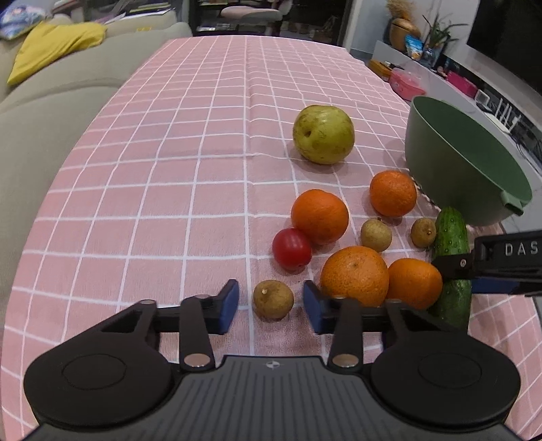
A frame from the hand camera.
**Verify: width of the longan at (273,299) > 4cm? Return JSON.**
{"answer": false}

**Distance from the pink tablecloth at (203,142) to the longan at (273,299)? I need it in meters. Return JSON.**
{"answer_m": 0.192}

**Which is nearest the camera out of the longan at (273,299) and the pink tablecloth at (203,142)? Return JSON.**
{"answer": "longan"}

